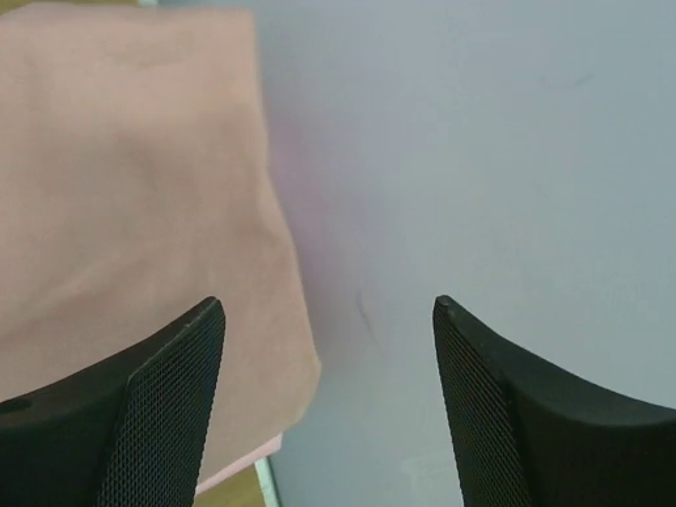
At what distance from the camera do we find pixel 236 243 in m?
0.27

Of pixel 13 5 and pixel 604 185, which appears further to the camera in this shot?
pixel 13 5

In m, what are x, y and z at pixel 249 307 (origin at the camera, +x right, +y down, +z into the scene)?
(-0.044, 0.027, 0.260)

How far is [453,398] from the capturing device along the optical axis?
0.406 feet

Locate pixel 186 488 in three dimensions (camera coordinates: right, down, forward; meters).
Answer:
(-0.034, 0.052, 0.116)

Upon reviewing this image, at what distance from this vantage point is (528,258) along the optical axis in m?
0.22

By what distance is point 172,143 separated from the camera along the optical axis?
0.24m

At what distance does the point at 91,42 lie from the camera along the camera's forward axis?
0.698ft

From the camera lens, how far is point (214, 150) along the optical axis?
10.28 inches

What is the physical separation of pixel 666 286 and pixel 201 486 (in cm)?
21.0

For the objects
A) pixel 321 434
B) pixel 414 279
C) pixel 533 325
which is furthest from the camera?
pixel 321 434

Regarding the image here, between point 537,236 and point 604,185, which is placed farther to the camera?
point 537,236

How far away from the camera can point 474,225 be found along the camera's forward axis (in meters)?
0.23

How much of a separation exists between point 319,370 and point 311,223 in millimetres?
84

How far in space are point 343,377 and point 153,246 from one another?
0.14 meters

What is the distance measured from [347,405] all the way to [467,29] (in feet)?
0.72

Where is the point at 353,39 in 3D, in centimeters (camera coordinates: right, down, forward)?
(0.7, -10.6, 25.1)

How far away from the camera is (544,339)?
0.737ft

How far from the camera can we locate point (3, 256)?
18.8cm

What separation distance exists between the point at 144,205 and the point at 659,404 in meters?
0.23

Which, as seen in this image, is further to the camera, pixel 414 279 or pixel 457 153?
pixel 414 279

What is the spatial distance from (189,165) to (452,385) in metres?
0.17

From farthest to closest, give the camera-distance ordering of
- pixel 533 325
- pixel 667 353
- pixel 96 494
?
pixel 533 325
pixel 667 353
pixel 96 494
